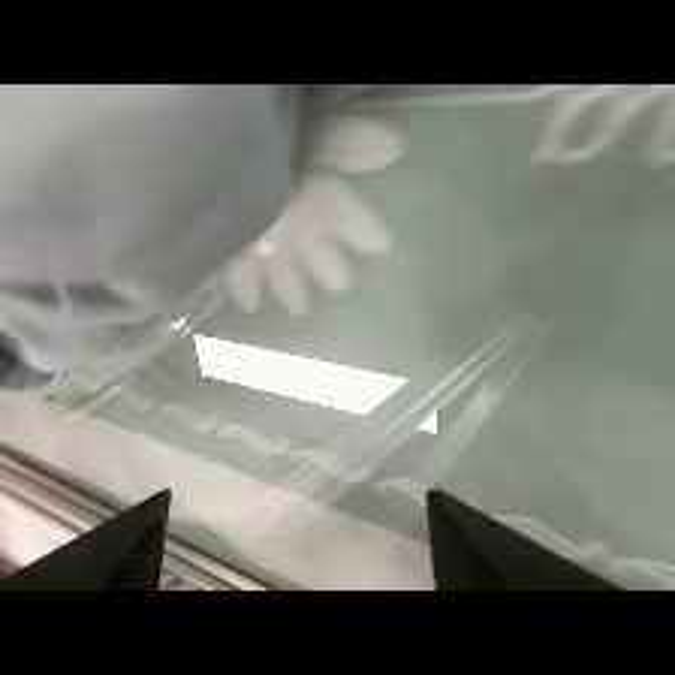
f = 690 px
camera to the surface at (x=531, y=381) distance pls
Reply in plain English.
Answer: From the lens, the surface at (x=531, y=381) is about 193 mm away.
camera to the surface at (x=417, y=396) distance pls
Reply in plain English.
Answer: From the lens, the surface at (x=417, y=396) is about 224 mm away.
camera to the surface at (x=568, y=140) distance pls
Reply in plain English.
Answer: From the lens, the surface at (x=568, y=140) is about 155 mm away.
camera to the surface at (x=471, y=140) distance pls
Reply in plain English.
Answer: From the lens, the surface at (x=471, y=140) is about 170 mm away.
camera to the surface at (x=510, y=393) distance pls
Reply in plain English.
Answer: From the lens, the surface at (x=510, y=393) is about 200 mm away.
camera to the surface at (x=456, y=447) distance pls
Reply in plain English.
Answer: From the lens, the surface at (x=456, y=447) is about 225 mm away.
